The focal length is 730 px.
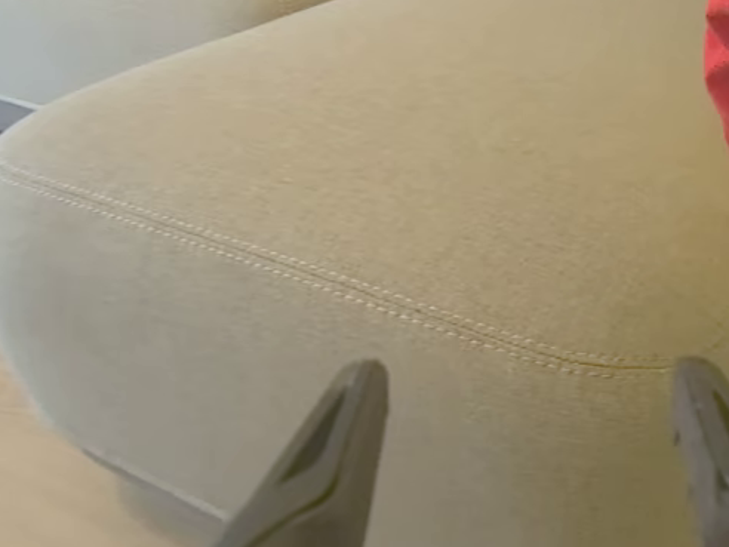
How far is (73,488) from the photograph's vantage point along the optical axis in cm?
74.7

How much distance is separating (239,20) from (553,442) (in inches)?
28.97

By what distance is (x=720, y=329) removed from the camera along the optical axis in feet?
1.13

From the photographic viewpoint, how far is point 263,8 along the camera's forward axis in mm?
905

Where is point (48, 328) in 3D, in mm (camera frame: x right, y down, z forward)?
(-207, 38, 552)

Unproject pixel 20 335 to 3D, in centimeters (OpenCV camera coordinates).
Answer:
(-23.6, 4.5, 58.1)

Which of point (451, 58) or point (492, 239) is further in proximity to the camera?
point (451, 58)

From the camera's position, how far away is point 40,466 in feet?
2.54

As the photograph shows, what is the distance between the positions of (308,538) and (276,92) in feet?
1.56

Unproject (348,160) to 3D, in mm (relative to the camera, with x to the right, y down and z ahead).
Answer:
(-8, -67, 451)

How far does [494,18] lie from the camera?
65.0 centimetres

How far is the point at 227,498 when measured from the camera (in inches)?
20.99

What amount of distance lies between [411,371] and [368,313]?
0.04m

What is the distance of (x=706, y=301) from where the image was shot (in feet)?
1.15

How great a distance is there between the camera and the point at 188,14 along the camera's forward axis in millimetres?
952

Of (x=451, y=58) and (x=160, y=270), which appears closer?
(x=160, y=270)

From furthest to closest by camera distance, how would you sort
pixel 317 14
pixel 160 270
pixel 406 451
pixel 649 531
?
pixel 317 14
pixel 160 270
pixel 406 451
pixel 649 531

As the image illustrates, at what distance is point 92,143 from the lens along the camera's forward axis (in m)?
0.52

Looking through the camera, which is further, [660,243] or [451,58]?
[451,58]

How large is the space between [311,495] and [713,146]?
1.438 feet

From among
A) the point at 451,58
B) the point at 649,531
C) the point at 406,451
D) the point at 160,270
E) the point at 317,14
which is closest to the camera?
the point at 649,531

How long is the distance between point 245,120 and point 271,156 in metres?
0.05

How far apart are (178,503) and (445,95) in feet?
1.48
